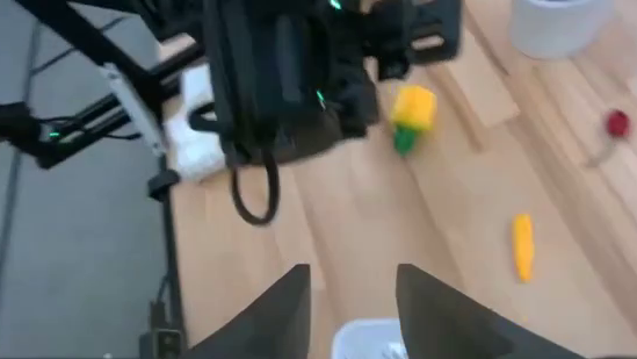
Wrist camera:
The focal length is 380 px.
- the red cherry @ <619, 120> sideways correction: right by 28.0 cm
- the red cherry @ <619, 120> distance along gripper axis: 27.9 cm
